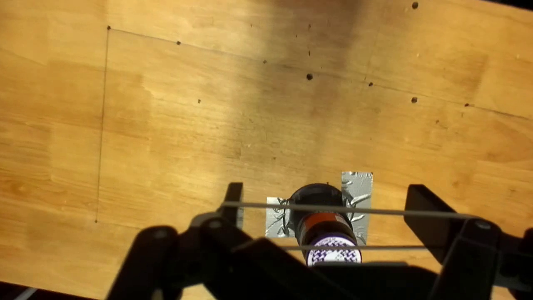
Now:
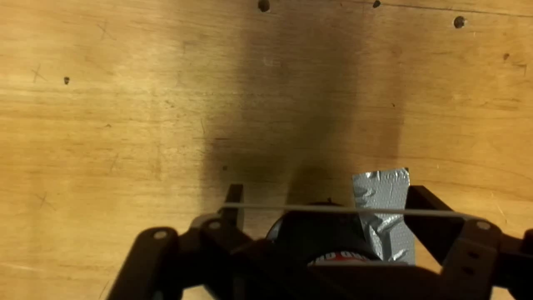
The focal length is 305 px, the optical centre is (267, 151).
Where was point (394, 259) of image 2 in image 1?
[356, 220]
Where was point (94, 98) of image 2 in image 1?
[211, 112]
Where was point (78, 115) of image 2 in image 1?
[202, 119]
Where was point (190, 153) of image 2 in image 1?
[257, 148]
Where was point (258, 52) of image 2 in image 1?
[302, 100]
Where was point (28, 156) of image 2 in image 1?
[173, 137]
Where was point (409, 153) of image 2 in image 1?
[375, 165]
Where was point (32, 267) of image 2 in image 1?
[167, 194]
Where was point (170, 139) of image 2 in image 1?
[248, 139]
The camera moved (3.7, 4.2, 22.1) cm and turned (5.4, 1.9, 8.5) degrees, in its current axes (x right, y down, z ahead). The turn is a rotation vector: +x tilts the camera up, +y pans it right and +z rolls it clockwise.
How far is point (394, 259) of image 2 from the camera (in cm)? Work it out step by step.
In image 1: (356, 220)
Lens distortion: small
Without the rotation = (356, 220) rotated by (-5.4, -1.9, -8.5) degrees = (359, 236)
Parallax in x = 359 − 394 = -35 px
Pixels from centre = 359 − 267 = 92 px
Depth = (focal length × move right − pixels from centre × move ahead) ÷ parallax = (305 × 3.7 − 92 × 22.1) ÷ (-35) = (1128.5 − 2033.2) ÷ (-35) = -904.7 ÷ (-35) = 25.8 cm
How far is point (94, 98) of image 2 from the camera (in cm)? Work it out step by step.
In image 1: (211, 112)
Lens distortion: small
Without the rotation = (211, 112) rotated by (-5.4, -1.9, -8.5) degrees = (198, 150)
Parallax in x = 198 − 94 = 104 px
Pixels from centre = 198 − 267 = -69 px
Depth = (focal length × move right − pixels from centre × move ahead) ÷ parallax = (305 × 3.7 − (-69) × 22.1) ÷ 104 = (1128.5 − (-1524.9)) ÷ 104 = 2653.4 ÷ 104 = 25.5 cm
